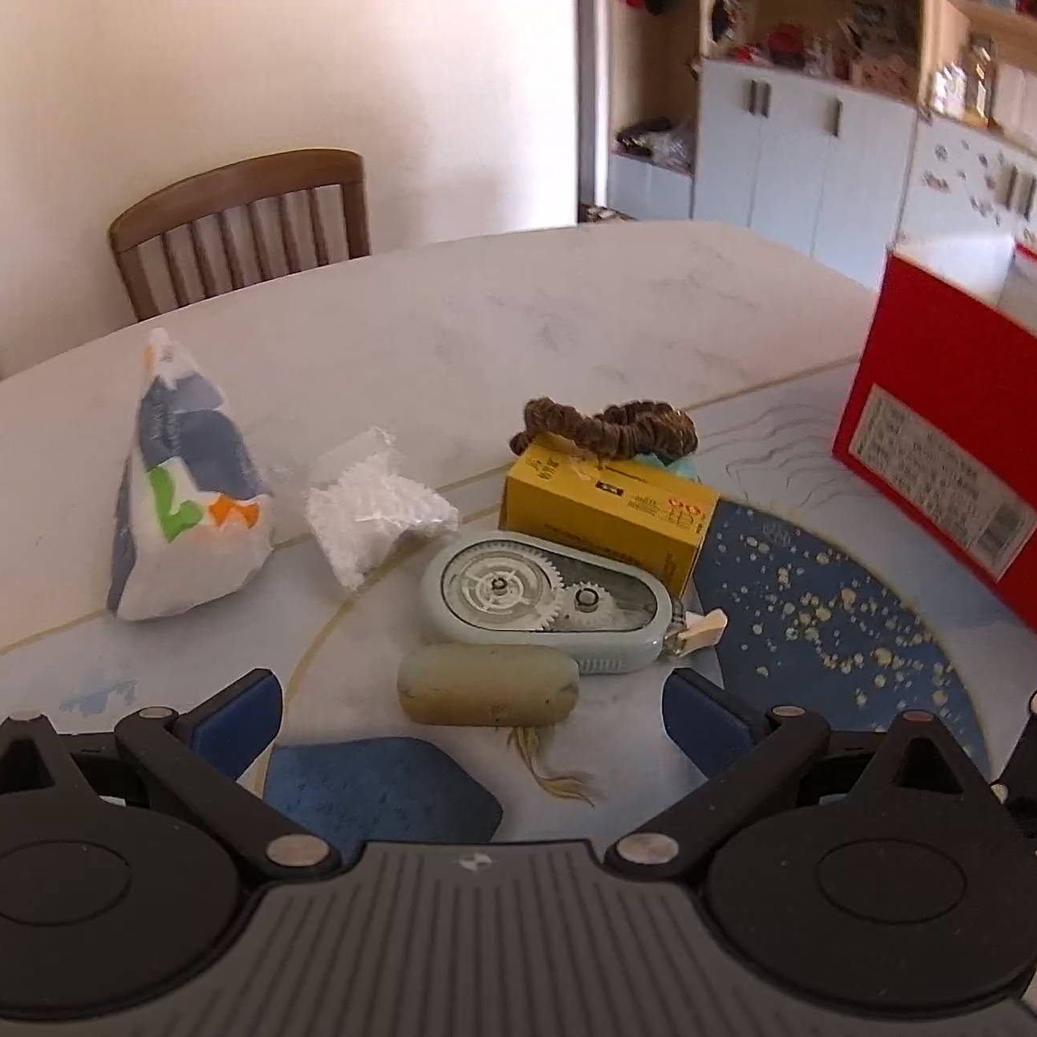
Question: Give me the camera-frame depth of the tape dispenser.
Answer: 18.9 cm

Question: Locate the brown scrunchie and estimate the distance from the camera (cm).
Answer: (608, 427), 20.3 cm

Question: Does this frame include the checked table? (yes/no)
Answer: no

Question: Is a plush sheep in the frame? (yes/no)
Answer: no

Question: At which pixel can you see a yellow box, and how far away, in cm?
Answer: (608, 519), 19.2 cm

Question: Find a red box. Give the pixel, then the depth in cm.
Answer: (959, 471), 19.1 cm

